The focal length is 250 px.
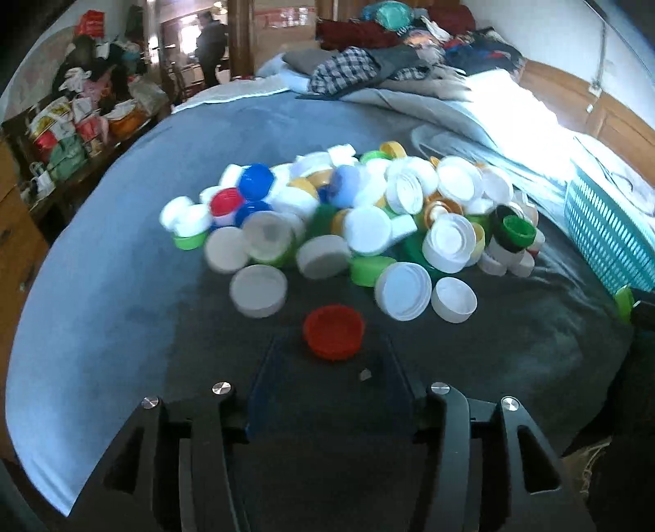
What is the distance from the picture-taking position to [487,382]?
0.112 meters

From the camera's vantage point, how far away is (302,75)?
2.239 ft

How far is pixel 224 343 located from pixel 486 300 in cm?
17.1

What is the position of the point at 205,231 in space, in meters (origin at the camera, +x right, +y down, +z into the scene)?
(-0.094, -0.035, 0.175)

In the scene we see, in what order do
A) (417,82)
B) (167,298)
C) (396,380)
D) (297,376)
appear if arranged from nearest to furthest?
(396,380)
(297,376)
(167,298)
(417,82)

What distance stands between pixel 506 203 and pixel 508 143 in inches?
19.98

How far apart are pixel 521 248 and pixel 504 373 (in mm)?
91

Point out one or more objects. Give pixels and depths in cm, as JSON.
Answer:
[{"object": "grey bedspread", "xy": [123, 266], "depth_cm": 16.1}, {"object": "red cap", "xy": [334, 332], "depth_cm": 12.5}]

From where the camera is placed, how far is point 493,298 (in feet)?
0.497

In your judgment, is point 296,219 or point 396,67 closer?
point 296,219

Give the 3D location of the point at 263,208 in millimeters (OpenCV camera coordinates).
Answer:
(-45, -48, 170)

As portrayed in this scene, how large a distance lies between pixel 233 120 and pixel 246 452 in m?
0.553

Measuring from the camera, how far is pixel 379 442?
0.096 meters

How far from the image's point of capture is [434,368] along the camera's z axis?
0.394 feet

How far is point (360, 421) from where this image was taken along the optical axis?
103mm

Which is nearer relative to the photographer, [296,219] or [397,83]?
[296,219]

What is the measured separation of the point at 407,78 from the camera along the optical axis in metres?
0.677

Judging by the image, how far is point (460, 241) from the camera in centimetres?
14.6
